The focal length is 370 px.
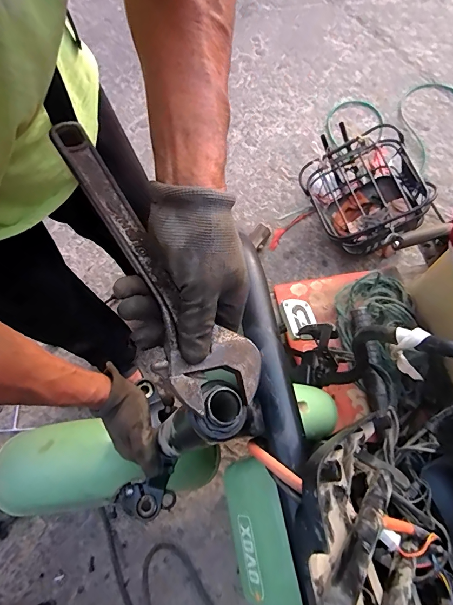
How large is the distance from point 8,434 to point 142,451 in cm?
87.4

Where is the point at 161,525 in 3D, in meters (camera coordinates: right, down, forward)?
(-0.169, 0.583, 0.967)

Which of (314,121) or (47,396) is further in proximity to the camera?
(314,121)

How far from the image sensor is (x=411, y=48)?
5.155 feet

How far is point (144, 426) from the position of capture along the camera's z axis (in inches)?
17.86

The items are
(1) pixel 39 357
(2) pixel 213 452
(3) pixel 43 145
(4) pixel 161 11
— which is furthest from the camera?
(2) pixel 213 452

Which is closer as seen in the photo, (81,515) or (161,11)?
(161,11)

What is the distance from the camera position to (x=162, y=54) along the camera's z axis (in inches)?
10.75

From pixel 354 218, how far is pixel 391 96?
2.094ft

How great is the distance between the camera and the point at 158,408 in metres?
0.516

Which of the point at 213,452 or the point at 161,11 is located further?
the point at 213,452

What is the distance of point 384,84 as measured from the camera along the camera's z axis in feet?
4.967

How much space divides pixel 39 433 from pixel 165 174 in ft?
1.749

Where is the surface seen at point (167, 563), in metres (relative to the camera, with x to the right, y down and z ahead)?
(-0.151, 0.664, 0.942)

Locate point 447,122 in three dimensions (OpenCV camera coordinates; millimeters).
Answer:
(856, -697, 1431)

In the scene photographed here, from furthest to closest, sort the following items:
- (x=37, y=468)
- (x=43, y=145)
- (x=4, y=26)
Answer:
(x=37, y=468)
(x=43, y=145)
(x=4, y=26)

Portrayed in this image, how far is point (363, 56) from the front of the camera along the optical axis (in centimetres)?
158.5

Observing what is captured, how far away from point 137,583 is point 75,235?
3.543ft

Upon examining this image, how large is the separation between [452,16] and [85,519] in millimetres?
2407

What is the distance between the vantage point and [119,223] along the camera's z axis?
0.318m

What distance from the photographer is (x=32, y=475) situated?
0.617 m

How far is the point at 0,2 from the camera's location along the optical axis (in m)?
0.194

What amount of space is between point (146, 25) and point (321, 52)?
65.50 inches
